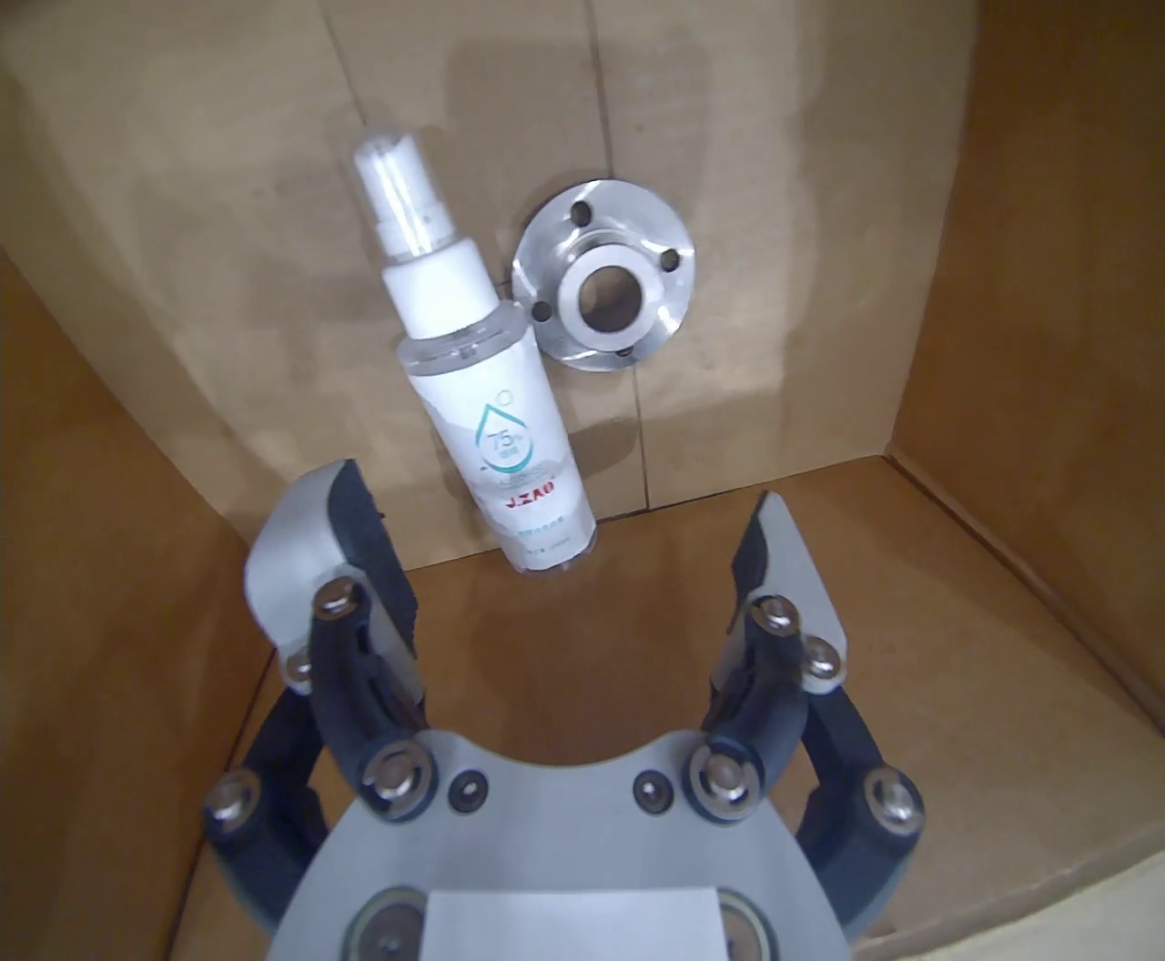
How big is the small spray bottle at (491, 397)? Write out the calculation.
Actual size ≈ 13.9 cm
Opposite edges: (368, 140), (570, 561)
Size in the image = √((570 - 368)² + (561 - 140)²) = 467 px
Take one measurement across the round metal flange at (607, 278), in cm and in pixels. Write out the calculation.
Actual size ≈ 5.5 cm
Opposite edges: (562, 192), (648, 355)
Size in the image = √((648 - 562)² + (355 - 192)²) = 184 px
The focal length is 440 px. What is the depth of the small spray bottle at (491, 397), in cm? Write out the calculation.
Distance from the camera = focal length × actual size / size in the image = 440 × 13.9 / 467 = 13.1 cm
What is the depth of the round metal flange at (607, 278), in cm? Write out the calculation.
Distance from the camera = focal length × actual size / size in the image = 440 × 5.5 / 184 = 13.2 cm
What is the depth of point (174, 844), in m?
0.123
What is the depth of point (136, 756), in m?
0.121
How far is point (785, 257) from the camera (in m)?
0.141
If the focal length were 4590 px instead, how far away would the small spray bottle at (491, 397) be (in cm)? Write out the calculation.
Distance from the camera = focal length × actual size / size in the image = 4590 × 13.9 / 467 = 136.6 cm
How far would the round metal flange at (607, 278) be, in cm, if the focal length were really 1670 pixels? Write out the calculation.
Distance from the camera = focal length × actual size / size in the image = 1670 × 5.5 / 184 = 49.9 cm
